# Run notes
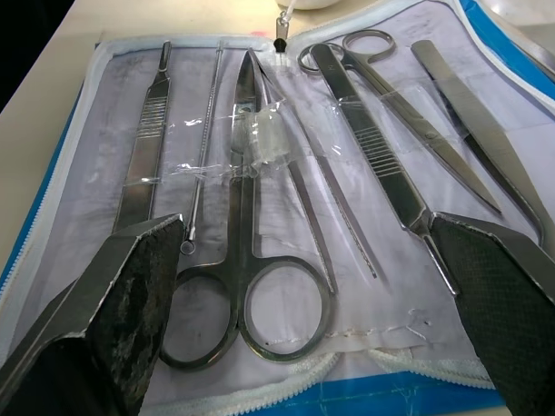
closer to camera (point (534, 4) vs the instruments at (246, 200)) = the instruments at (246, 200)
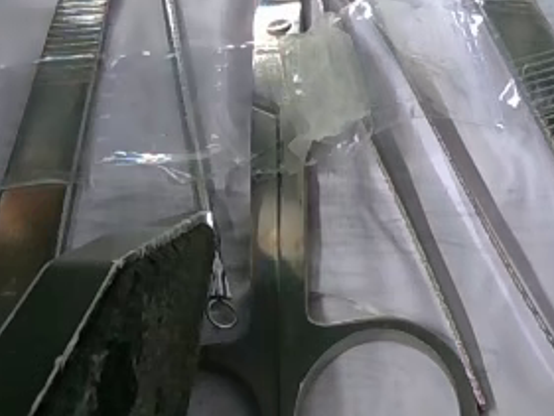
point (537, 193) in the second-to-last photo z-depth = 9.9 centimetres
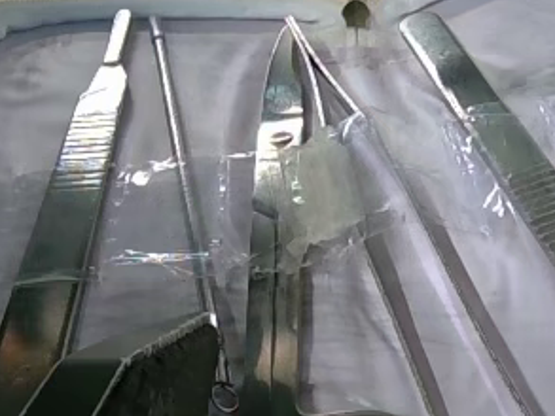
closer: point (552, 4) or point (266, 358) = point (266, 358)
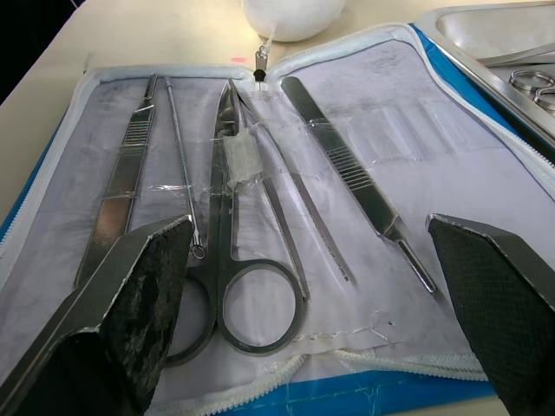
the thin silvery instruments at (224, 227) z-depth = 10.3 centimetres
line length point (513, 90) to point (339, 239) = 9.8 centimetres
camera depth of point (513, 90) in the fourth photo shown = 13.3 centimetres
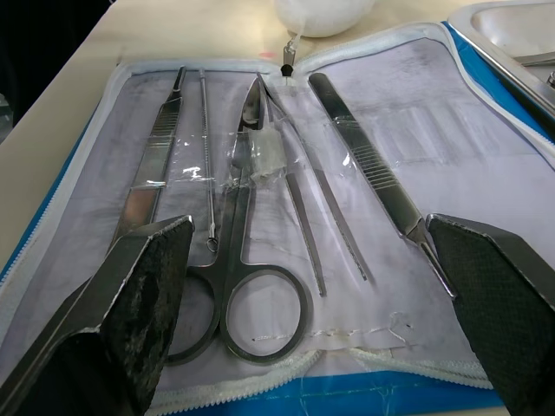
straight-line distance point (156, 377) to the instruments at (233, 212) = 4.9 centimetres
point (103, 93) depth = 15.2 centimetres
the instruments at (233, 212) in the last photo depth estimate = 10.5 centimetres
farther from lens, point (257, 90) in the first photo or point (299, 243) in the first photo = point (257, 90) in the first photo
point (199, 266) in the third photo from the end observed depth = 11.7 centimetres
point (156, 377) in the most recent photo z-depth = 8.1 centimetres
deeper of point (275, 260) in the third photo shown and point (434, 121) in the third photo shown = point (434, 121) in the third photo shown
